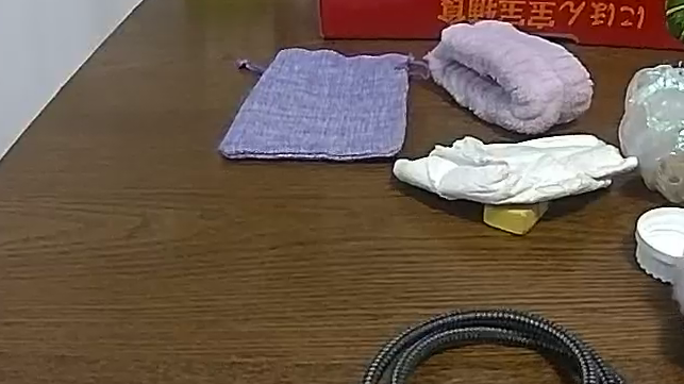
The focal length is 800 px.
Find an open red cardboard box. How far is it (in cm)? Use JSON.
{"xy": [530, 2], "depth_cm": 55.3}
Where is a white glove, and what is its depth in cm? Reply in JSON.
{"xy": [514, 167], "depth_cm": 36.3}
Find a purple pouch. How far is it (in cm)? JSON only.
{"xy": [319, 119], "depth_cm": 44.4}
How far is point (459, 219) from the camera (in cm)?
36.3
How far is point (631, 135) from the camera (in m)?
0.369
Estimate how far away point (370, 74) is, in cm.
49.0
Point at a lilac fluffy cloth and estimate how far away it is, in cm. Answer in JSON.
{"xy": [514, 77], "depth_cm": 41.6}
